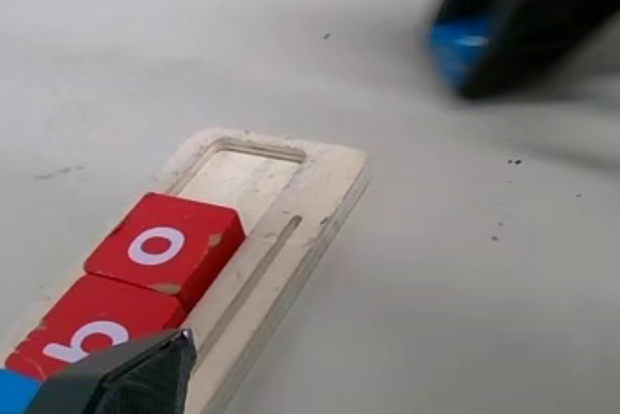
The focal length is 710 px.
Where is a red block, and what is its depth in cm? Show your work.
Pixel: (100, 313)
Endpoints: (18, 345), (155, 291)
Size in pixels = √((155 - 18)² + (345 - 291)²) = 147 px
Actual size ≈ 3.3 cm
Depth = focal length · actual size / size in pixels = 710 · 3.3 / 147 = 15.9 cm
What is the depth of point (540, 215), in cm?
18.5
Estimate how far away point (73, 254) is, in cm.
19.8
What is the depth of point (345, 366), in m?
0.16
